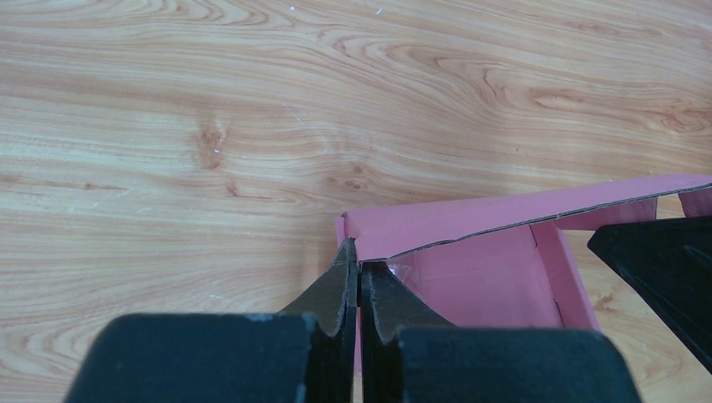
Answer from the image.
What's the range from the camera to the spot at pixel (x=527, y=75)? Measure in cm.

About 28.8cm

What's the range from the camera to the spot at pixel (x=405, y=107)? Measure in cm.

About 25.5cm

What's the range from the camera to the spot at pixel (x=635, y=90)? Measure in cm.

About 31.0cm

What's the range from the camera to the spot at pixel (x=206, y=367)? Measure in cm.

About 3.1cm

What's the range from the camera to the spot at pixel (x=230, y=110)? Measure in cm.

About 22.7cm

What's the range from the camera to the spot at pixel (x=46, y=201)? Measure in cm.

About 19.2cm

